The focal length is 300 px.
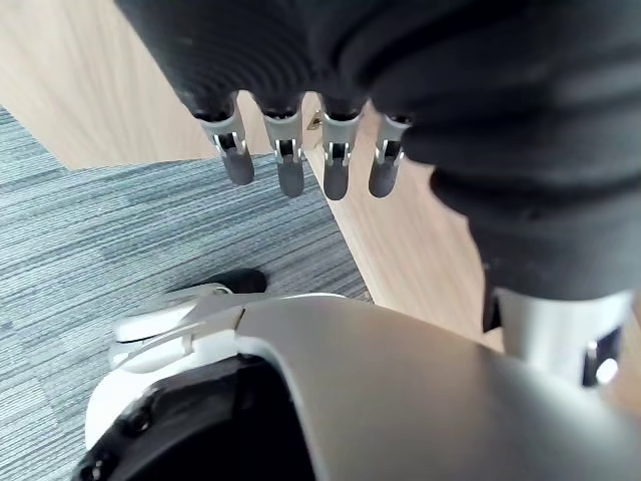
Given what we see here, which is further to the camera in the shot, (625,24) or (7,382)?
(7,382)

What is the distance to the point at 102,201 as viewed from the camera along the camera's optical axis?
0.535 meters

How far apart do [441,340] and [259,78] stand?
0.073 metres

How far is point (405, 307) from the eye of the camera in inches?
25.01

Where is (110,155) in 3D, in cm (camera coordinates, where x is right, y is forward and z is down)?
(-33.5, 46.7, -14.1)

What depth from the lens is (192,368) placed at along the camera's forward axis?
8.1 cm

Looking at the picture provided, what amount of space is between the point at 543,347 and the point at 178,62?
98 millimetres

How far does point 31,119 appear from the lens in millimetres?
345

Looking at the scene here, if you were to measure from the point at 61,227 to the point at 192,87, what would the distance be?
1.972ft

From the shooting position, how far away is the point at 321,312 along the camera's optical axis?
87 millimetres

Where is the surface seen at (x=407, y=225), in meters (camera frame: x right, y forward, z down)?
(0.169, 0.666, -0.049)

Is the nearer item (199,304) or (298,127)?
(298,127)

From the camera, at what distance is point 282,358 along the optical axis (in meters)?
0.069

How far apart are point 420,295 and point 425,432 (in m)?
0.631

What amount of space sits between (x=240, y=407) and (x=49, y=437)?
2.053 feet

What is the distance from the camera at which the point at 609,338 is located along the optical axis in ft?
0.202

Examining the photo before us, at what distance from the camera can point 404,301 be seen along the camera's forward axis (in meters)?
0.638

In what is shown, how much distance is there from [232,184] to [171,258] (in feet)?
0.601

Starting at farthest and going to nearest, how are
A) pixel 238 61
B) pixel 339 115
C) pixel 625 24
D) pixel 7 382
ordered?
1. pixel 7 382
2. pixel 339 115
3. pixel 238 61
4. pixel 625 24

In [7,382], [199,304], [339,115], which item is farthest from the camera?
[7,382]

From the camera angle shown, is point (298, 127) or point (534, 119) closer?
point (534, 119)

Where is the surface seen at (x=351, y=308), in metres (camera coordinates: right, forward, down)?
(0.006, 0.088, 0.017)

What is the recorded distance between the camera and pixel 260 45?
2.33 inches
